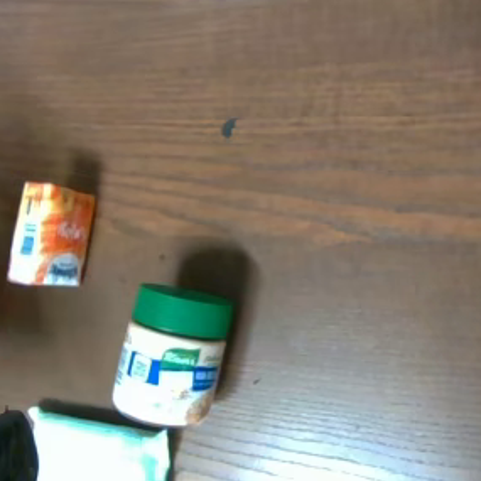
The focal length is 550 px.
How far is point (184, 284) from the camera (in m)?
0.418
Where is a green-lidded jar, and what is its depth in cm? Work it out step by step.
Location: (181, 318)
Opposite edges: (155, 424), (187, 291)
Size in the image = √((187 − 155)² + (424 − 291)²) = 137 px
Physical size ≈ 8.7 cm
Depth = focal length × physical size ÷ size in the image = 550 × 8.7 ÷ 137 = 34.9 cm
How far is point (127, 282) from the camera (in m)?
0.433
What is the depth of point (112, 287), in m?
0.436
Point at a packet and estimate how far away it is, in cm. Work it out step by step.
Location: (54, 223)
Opposite edges: (42, 284), (61, 188)
Size in the image = √((61 − 42)² + (284 − 188)²) = 98 px
Physical size ≈ 7.3 cm
Depth = focal length × physical size ÷ size in the image = 550 × 7.3 ÷ 98 = 41.0 cm
